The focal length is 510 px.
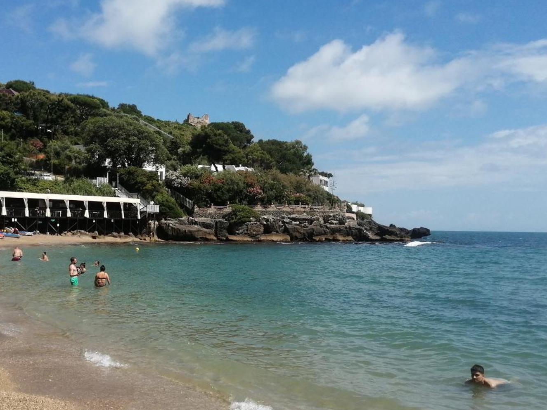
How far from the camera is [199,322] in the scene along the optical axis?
47.9 feet

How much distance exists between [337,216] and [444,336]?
58.6 metres

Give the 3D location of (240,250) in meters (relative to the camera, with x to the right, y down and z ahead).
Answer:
(-3.26, 4.41, 49.41)

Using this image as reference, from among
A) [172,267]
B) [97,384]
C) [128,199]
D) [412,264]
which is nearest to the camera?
[97,384]

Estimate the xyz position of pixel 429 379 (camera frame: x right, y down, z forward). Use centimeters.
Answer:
(299, 337, 998)

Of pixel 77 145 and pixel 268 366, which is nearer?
pixel 268 366

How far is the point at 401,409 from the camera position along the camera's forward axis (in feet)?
26.8

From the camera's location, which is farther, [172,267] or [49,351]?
[172,267]

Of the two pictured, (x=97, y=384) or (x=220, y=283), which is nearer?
(x=97, y=384)

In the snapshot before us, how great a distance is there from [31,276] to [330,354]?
17.4 metres

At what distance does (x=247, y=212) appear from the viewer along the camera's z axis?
63.6 metres

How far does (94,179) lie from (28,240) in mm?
21672

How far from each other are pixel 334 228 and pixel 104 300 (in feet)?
178

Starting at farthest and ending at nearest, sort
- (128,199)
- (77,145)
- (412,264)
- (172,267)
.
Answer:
1. (77,145)
2. (128,199)
3. (412,264)
4. (172,267)

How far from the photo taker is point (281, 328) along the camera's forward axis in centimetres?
1440

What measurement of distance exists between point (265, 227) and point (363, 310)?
156 ft

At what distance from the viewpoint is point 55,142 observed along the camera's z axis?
75776 millimetres

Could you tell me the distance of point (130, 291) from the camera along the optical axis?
65.5 ft

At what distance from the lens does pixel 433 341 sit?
13405 millimetres

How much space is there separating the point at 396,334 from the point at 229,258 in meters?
26.1

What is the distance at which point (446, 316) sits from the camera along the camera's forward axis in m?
17.3

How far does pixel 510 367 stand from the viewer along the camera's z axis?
11214 millimetres

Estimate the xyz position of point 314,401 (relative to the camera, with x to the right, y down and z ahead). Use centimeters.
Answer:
(67, 324, 834)
